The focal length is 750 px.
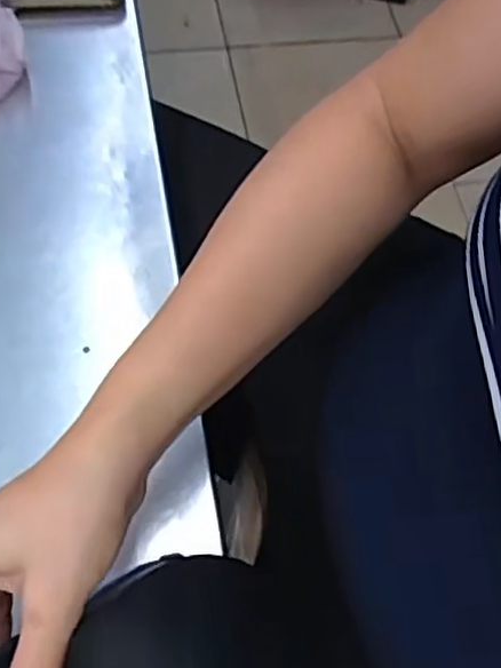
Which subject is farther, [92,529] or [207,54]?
[207,54]

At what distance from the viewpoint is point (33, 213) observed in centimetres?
53.0

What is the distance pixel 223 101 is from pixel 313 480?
1377 millimetres

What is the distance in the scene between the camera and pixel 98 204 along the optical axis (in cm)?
53.9

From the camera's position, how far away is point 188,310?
1.101 ft

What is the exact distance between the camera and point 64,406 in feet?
1.562

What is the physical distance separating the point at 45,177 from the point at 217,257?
9.93 inches

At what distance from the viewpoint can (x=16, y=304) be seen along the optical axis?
50.8 centimetres

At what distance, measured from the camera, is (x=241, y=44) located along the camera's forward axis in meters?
1.587

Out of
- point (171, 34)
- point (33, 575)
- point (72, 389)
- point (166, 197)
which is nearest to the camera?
point (33, 575)

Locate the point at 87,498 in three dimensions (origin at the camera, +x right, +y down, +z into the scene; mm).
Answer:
(-65, 64, 305)

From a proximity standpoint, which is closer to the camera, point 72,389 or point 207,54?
point 72,389

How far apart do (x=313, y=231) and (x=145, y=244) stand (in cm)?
20.0

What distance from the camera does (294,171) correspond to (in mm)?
359

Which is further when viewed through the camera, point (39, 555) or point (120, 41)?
point (120, 41)

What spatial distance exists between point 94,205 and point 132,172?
0.124 feet

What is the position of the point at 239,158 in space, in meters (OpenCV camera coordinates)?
(-0.010, -0.152, 0.635)

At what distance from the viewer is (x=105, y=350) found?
49.2cm

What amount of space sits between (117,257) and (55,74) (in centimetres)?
17.6

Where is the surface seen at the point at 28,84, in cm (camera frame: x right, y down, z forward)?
(-17.6, -19.7, 57.5)

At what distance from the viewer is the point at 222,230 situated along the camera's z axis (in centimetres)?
34.9

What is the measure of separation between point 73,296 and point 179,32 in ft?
4.056

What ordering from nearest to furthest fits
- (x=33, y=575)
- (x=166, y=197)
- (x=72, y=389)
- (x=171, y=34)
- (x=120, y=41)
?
1. (x=33, y=575)
2. (x=72, y=389)
3. (x=166, y=197)
4. (x=120, y=41)
5. (x=171, y=34)
